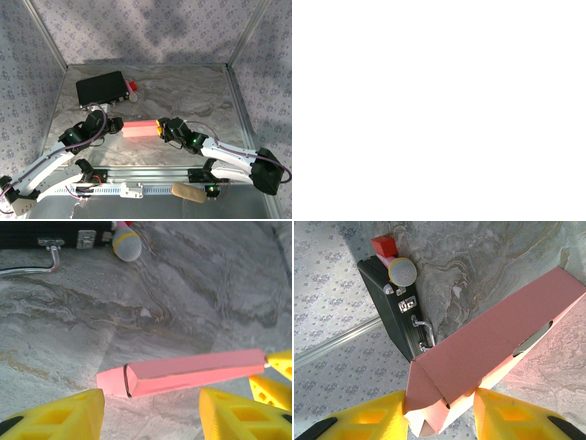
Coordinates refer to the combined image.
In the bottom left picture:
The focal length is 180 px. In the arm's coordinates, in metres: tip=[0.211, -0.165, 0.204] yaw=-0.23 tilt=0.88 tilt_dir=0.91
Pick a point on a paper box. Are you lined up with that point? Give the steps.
Paper box: at (191, 372)
Going straight down, the gripper lands at: (91, 394)
Gap right in the image ≈ 0.066 m
Gap up in the image ≈ 0.021 m
Image right, in the arm's axes = (cos(yaw), sin(yaw)) = (cos(-0.23), sin(-0.23)) = (0.974, -0.228)
Image up, in the arm's axes = (-sin(yaw), cos(yaw)) = (0.228, 0.974)
Move = gap right * image right + gap up * image up = 0.066 * (0.974, -0.228) + 0.021 * (0.228, 0.974) = (0.069, 0.005) m
Target = tip + move = (0.211, -0.165) + (0.069, 0.005) = (0.280, -0.160) m
Length of the move = sqrt(0.069^2 + 0.005^2) = 0.069 m
Lined up (within 0.02 m)? 0.069 >= 0.02, so no
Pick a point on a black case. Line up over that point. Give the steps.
Black case: at (46, 227)
Going straight down, the gripper lands at: (91, 394)
Gap right in the image ≈ -0.089 m
Gap up in the image ≈ 0.210 m
Image right, in the arm's axes = (cos(yaw), sin(yaw)) = (cos(-0.23), sin(-0.23)) = (0.974, -0.228)
Image up, in the arm's axes = (-sin(yaw), cos(yaw)) = (0.228, 0.974)
Move = gap right * image right + gap up * image up = -0.089 * (0.974, -0.228) + 0.210 * (0.228, 0.974) = (-0.039, 0.225) m
Target = tip + move = (0.211, -0.165) + (-0.039, 0.225) = (0.172, 0.060) m
Length of the move = sqrt((-0.039)^2 + 0.225^2) = 0.228 m
Already lined up (within 0.02 m)? 0.228 >= 0.02, so no
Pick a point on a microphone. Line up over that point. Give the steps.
Microphone: at (126, 247)
Going straight down, the gripper lands at: (91, 394)
Gap right in the image ≈ 0.028 m
Gap up in the image ≈ 0.240 m
Image right, in the arm's axes = (cos(yaw), sin(yaw)) = (cos(-0.23), sin(-0.23)) = (0.974, -0.228)
Image up, in the arm's axes = (-sin(yaw), cos(yaw)) = (0.228, 0.974)
Move = gap right * image right + gap up * image up = 0.028 * (0.974, -0.228) + 0.240 * (0.228, 0.974) = (0.082, 0.227) m
Target = tip + move = (0.211, -0.165) + (0.082, 0.227) = (0.293, 0.062) m
Length of the move = sqrt(0.082^2 + 0.227^2) = 0.241 m
Already lined up (within 0.02 m)? 0.241 >= 0.02, so no
